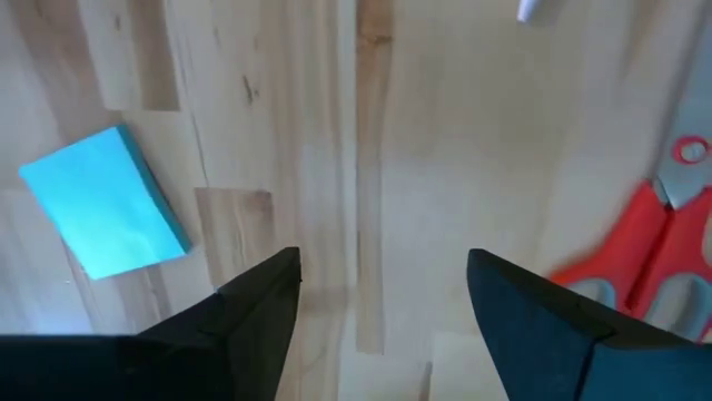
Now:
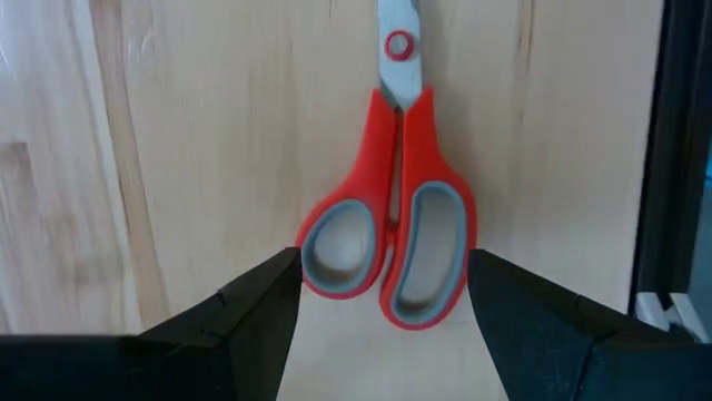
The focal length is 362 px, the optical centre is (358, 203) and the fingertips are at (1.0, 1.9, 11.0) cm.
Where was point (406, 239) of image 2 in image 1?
[643, 316]
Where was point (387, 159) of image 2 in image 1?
[646, 250]
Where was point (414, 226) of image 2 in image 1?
[653, 307]
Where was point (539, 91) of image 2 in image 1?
out of view
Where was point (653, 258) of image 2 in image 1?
out of view
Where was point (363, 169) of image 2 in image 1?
[616, 255]
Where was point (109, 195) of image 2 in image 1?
[345, 238]
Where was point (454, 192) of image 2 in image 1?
[708, 287]
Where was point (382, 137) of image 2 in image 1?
[645, 230]
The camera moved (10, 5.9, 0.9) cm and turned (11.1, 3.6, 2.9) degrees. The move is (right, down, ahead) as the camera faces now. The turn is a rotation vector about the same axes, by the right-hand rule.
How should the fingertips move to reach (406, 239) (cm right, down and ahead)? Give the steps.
In image 1: (643, 316)
Lens distortion: small
Without the rotation = (643, 316) rotated by (-11.1, -3.6, -2.9) degrees = (635, 376)
Parallax in x = 635 − 406 = 229 px
Pixels from centre = 635 − 358 = 277 px
Depth = (focal length × move right − pixels from centre × move ahead) / parallax = (362 × 10 − 277 × 0.9) / 229 = (3620 − 249.3) / 229 = 3370.7 / 229 = 14.7 cm
Right of the camera = (x − centre x) × depth / focal length = (406 − 358) × 14.7 / 362 = 1.9 cm
Down from the camera = (y − centre y) × depth / focal length = (239 − 203) × 14.7 / 362 = 1.5 cm
Offset = (right, down, depth) − fingertips = (1.9, 1.5, 14.7) − (1.0, 1.9, 11.0) = (0.9, -0.4, 3.7) cm
Is that point where the fingertips would close? no
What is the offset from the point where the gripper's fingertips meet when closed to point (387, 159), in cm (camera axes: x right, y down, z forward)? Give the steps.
In image 1: (646, 250)
Lens distortion: small
Without the rotation = (646, 250) rotated by (-11.1, -3.6, -2.9) degrees = (625, 306)
Parallax in x = 625 − 387 = 238 px
Pixels from centre = 625 − 358 = 267 px
Depth = (focal length × move right − pixels from centre × move ahead) / parallax = (362 × 10 − 267 × 0.9) / 238 = (3620 − 240.3) / 238 = 3379.7 / 238 = 14.2 cm
Right of the camera = (x − centre x) × depth / focal length = (387 − 358) × 14.2 / 362 = 1.1 cm
Down from the camera = (y − centre y) × depth / focal length = (159 − 203) × 14.2 / 362 = -1.7 cm
Offset = (right, down, depth) − fingertips = (1.1, -1.7, 14.2) − (1.0, 1.9, 11.0) = (0.1, -3.6, 3.2) cm
Is that point where the fingertips would close? no
